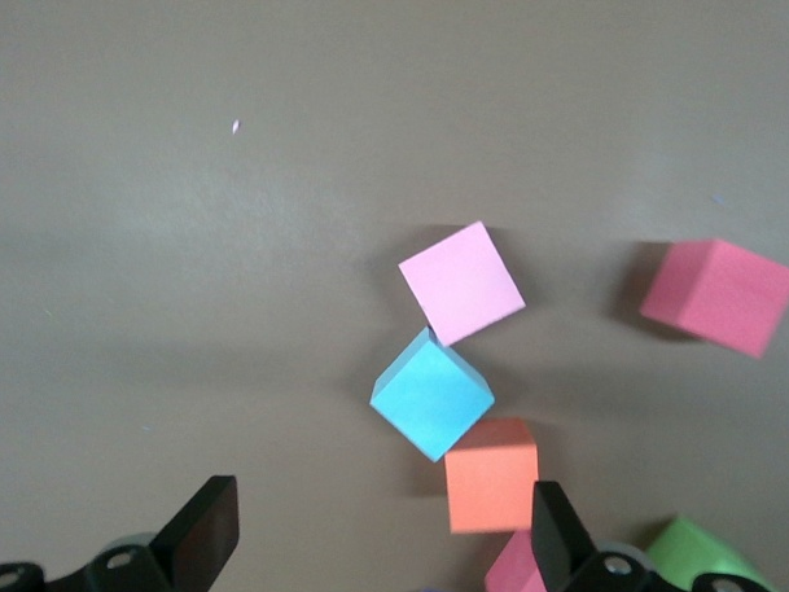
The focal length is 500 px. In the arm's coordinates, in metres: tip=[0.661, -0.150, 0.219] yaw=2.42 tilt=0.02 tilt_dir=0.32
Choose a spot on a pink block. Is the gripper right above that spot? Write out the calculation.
Pink block: at (463, 288)
Going straight down, the gripper lands at: (404, 384)
Offset right in the image ~ 0.038 m
Offset up in the image ~ 0.063 m
Image right, in the arm's axes = (cos(yaw), sin(yaw)) = (cos(2.42), sin(2.42)) = (-0.751, 0.661)
Image up, in the arm's axes = (-sin(yaw), cos(yaw)) = (-0.661, -0.751)
Move = offset right * image right + offset up * image up = 0.038 * (-0.751, 0.661) + 0.063 * (-0.661, -0.751) = (-0.070, -0.022) m
Goal = tip + move = (0.661, -0.150) + (-0.070, -0.022) = (0.591, -0.172) m
Distance to move = sqrt((-0.070)**2 + (-0.022)**2) = 0.073 m
Lined up (within 0.02 m)? 0.073 >= 0.02, so no
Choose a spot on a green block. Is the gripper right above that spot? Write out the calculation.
Green block: at (686, 551)
Going straight down, the gripper lands at: (404, 384)
Offset right in the image ~ 0.208 m
Offset up in the image ~ -0.141 m
Image right, in the arm's axes = (cos(yaw), sin(yaw)) = (cos(2.42), sin(2.42)) = (-0.751, 0.661)
Image up, in the arm's axes = (-sin(yaw), cos(yaw)) = (-0.661, -0.751)
Move = offset right * image right + offset up * image up = 0.208 * (-0.751, 0.661) + (-0.141) * (-0.661, -0.751) = (-0.063, 0.243) m
Goal = tip + move = (0.661, -0.150) + (-0.063, 0.243) = (0.598, 0.093) m
Distance to move = sqrt((-0.063)**2 + 0.243**2) = 0.251 m
Lined up (within 0.02 m)? 0.251 >= 0.02, so no
